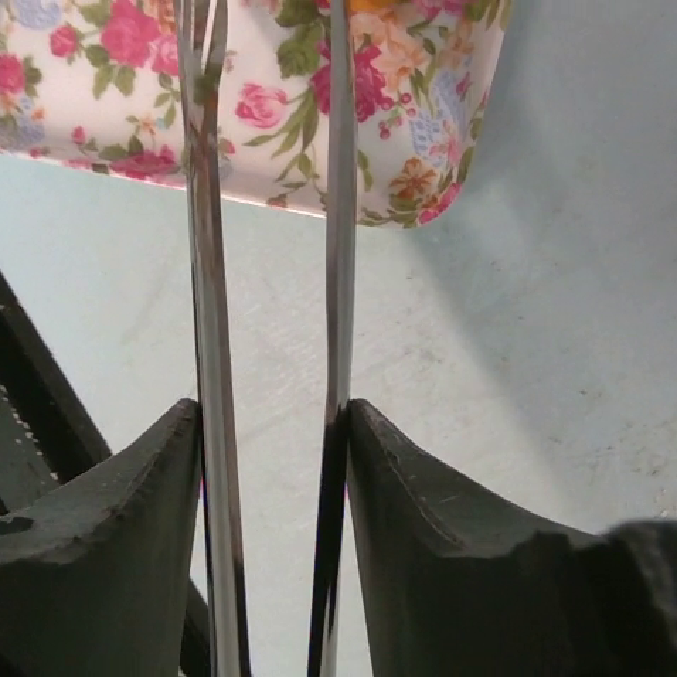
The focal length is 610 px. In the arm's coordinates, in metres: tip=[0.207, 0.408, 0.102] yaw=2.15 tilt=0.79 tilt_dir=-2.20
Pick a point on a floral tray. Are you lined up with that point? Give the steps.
Floral tray: at (67, 95)
Where the gripper would land if lowered vertically: (355, 347)
Offset right in the picture ≈ -0.120 m
Offset up in the picture ≈ 0.102 m
Picture right, in the arm's axes = (cos(yaw), sin(yaw)) = (cos(2.15), sin(2.15)) = (-0.547, 0.837)
Picture up, in the arm's axes = (-sin(yaw), cos(yaw)) = (-0.837, -0.547)
Move = offset right · picture right + offset up · picture up = -0.120 · (-0.547, 0.837) + 0.102 · (-0.837, -0.547) = (-0.020, -0.156) m
New position = tip + move = (0.207, 0.408) + (-0.020, -0.156) = (0.187, 0.252) m
Length of the move = √((-0.020)² + (-0.156)²) = 0.157 m
Lined up (within 0.02 m)? 0.157 ≥ 0.02, so no
